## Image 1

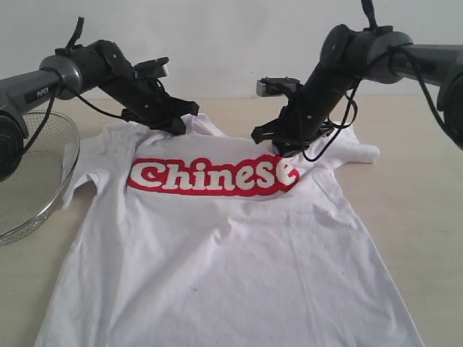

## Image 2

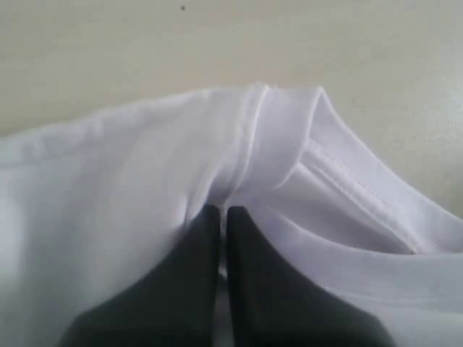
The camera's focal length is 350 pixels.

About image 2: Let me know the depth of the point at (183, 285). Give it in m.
0.075 m.

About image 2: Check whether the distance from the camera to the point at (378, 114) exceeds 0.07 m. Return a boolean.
True

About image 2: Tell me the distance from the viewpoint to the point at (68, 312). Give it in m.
0.116 m.

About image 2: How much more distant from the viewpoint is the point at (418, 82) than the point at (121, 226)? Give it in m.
0.057 m.

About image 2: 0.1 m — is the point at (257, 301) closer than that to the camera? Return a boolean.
True

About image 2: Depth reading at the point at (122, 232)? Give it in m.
0.121 m.

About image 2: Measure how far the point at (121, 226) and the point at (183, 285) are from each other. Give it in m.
0.054 m.

